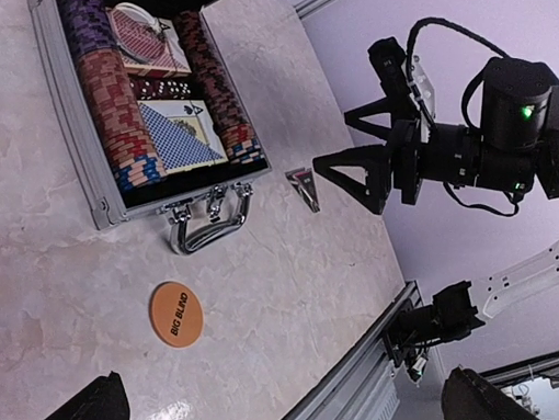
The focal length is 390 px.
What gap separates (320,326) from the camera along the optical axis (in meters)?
0.436

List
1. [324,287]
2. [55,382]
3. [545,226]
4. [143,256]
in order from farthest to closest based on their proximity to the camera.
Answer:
[545,226] → [324,287] → [143,256] → [55,382]

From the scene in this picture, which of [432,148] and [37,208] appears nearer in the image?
[37,208]

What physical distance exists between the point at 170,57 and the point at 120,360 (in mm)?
261

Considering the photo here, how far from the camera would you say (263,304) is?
36.5 centimetres

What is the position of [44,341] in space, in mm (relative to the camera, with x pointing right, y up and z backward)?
(-133, -74, -182)

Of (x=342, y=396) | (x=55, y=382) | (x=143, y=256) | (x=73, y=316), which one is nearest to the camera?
(x=55, y=382)

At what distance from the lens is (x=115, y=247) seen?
25.0cm

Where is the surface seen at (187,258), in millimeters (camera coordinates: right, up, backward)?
(-74, -39, -305)

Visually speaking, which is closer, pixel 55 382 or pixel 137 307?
pixel 55 382

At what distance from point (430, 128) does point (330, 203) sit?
11.03 inches

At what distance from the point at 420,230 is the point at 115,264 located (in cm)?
72.6

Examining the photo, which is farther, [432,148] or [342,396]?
[342,396]

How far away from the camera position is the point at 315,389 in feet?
1.273

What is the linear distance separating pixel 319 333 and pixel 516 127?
0.989ft

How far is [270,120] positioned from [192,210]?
0.781ft

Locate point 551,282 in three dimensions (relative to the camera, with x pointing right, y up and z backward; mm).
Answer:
(423, -113, -492)

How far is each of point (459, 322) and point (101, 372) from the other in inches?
21.14

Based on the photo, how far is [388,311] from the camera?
0.638m

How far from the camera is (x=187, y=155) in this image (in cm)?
30.8

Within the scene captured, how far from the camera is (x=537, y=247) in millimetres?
698

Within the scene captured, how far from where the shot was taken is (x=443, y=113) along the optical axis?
79.0 cm

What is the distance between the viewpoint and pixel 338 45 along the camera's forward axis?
0.907 meters
